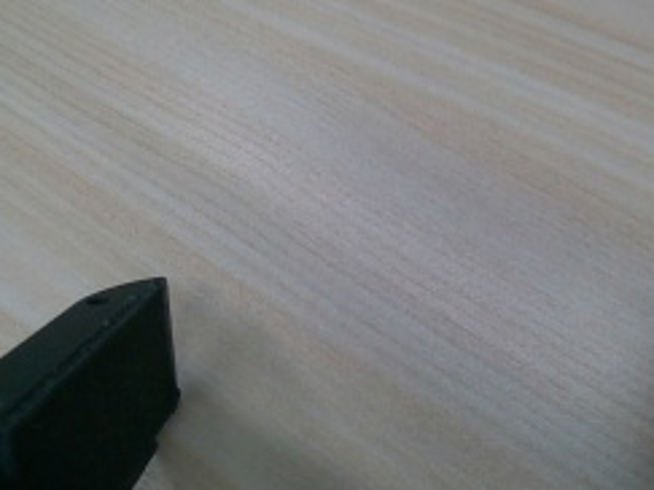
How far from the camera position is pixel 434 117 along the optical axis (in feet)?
0.400

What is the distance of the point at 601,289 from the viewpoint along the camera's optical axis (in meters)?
0.102

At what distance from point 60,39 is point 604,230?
0.126 m

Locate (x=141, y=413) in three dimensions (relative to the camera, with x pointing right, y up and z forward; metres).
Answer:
(-0.024, -0.022, 0.077)

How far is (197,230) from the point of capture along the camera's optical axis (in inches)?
4.53

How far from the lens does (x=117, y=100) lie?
0.429 feet

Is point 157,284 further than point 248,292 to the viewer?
No

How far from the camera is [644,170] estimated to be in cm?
11.2

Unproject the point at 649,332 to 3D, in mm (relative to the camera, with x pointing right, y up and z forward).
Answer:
(57, -16, 98)

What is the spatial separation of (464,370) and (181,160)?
0.070 meters

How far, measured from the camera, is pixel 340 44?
0.133m

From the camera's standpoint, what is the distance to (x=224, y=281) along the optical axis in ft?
0.361

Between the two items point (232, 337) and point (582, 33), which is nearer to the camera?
point (232, 337)

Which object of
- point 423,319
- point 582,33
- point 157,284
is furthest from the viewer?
point 582,33

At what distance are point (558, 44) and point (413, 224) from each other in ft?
0.187

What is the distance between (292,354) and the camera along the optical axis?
10.3 centimetres

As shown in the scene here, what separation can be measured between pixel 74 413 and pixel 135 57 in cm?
9.4

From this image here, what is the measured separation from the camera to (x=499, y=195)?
0.369ft

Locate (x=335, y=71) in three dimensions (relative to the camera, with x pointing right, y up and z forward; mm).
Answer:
(2, 38, 130)

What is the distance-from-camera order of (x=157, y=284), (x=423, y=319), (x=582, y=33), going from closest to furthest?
1. (x=157, y=284)
2. (x=423, y=319)
3. (x=582, y=33)

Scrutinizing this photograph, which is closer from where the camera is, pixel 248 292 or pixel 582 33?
pixel 248 292

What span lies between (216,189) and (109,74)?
40 millimetres
